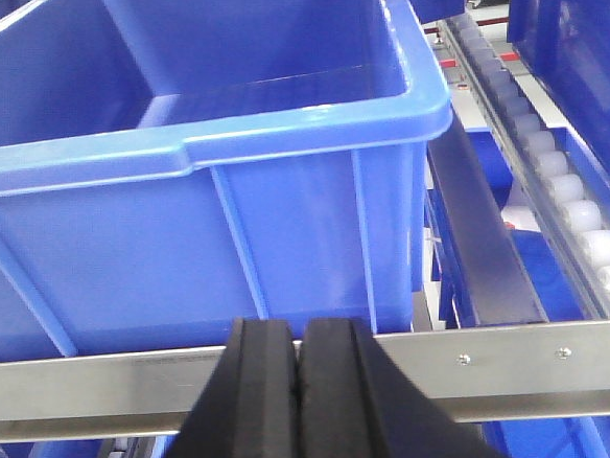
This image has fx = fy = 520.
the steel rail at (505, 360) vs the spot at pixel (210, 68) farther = The spot at pixel (210, 68).
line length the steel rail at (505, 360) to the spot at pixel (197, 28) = 20.5 inches.
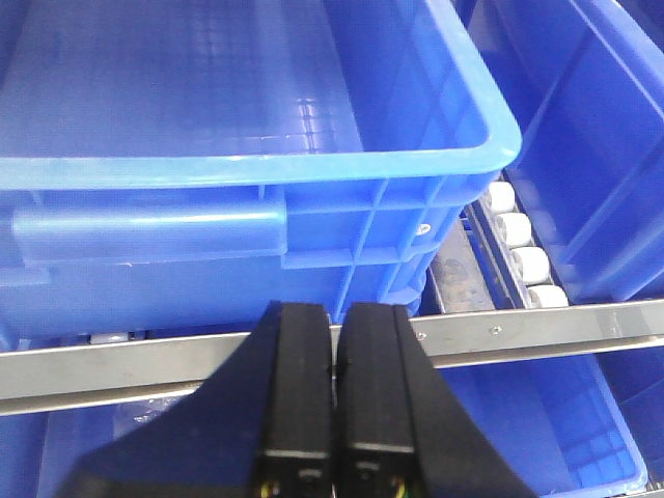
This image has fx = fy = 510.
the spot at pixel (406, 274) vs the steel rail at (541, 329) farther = The steel rail at (541, 329).
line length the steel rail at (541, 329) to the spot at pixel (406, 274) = 5.5 inches.
